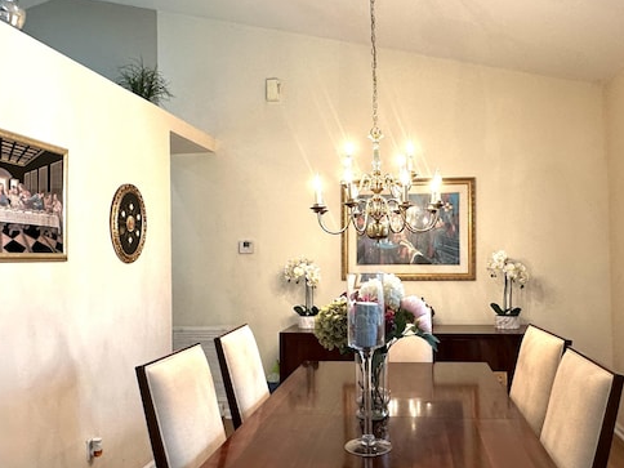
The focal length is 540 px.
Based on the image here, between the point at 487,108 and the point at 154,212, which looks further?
the point at 487,108

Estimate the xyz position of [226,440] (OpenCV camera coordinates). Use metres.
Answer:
(-0.28, 0.68, 1.79)

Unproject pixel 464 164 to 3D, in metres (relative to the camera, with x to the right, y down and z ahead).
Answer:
(1.21, -0.55, 4.22)

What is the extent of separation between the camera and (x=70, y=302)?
2685 mm

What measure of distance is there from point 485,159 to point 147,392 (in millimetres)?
3339

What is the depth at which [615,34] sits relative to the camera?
316 centimetres

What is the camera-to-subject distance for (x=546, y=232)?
4.10 meters

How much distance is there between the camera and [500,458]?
148 cm

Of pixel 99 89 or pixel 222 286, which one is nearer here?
pixel 99 89

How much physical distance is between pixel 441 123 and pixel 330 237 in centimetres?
128

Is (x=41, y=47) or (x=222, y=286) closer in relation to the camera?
(x=41, y=47)

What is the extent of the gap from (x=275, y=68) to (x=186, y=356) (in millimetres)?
3152

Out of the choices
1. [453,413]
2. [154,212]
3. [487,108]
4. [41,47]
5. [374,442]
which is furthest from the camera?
[487,108]

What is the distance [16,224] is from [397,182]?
187 centimetres

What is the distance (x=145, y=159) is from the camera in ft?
11.3

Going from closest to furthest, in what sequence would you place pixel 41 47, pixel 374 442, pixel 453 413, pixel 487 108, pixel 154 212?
pixel 374 442
pixel 453 413
pixel 41 47
pixel 154 212
pixel 487 108

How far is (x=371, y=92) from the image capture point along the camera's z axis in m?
4.39

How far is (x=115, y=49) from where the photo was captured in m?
4.74

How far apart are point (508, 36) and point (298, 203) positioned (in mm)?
1984

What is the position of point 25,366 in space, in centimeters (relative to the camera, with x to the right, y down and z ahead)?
(-124, 57, 239)

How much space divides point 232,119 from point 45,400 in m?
2.74

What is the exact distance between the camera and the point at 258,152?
178 inches

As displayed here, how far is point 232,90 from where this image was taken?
15.0 feet
